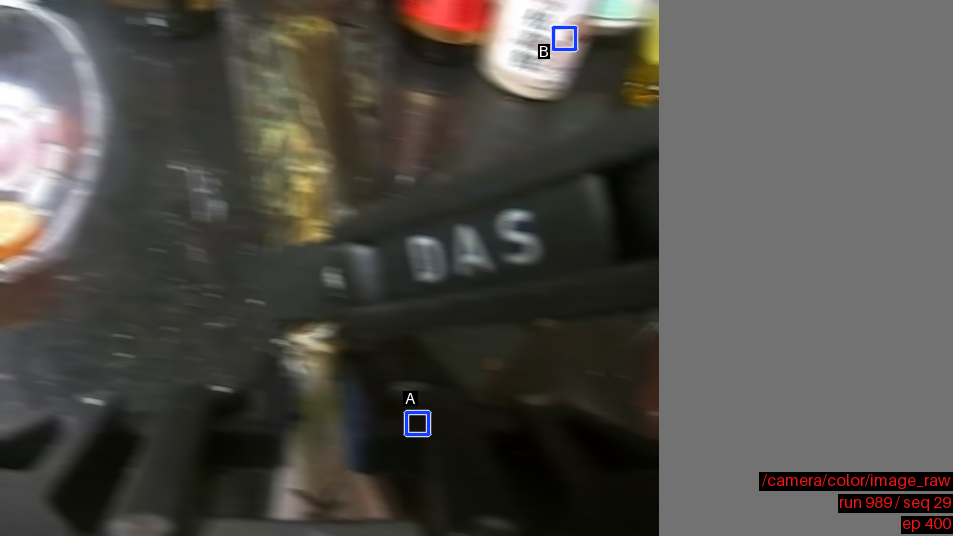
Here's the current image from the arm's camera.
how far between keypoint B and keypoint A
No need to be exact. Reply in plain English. Roughly 266 millimetres in a straight line.
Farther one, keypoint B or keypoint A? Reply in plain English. Keypoint B, it's more distant.
